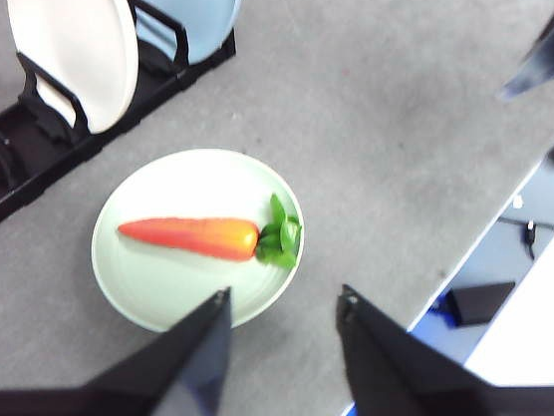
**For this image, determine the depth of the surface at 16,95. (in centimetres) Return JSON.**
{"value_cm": 56.5}

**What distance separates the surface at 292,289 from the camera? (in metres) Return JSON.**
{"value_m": 0.430}

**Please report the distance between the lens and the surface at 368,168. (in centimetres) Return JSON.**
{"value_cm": 50.1}

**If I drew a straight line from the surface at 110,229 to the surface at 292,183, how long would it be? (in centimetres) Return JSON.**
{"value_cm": 19.1}

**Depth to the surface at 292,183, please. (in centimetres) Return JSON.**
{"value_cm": 49.1}

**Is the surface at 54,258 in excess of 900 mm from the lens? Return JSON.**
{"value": false}

